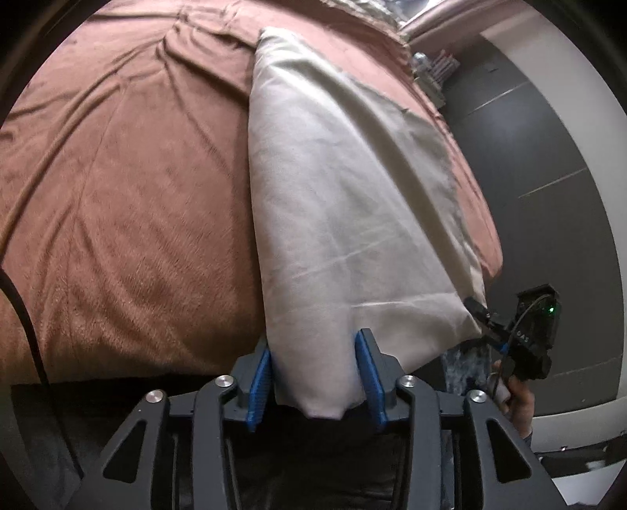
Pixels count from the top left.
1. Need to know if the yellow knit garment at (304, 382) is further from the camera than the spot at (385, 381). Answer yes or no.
I can't find the yellow knit garment in this picture.
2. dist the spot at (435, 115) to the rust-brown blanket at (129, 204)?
85.9cm.
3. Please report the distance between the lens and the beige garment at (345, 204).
14.0cm.
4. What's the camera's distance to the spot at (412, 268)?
15.3cm.
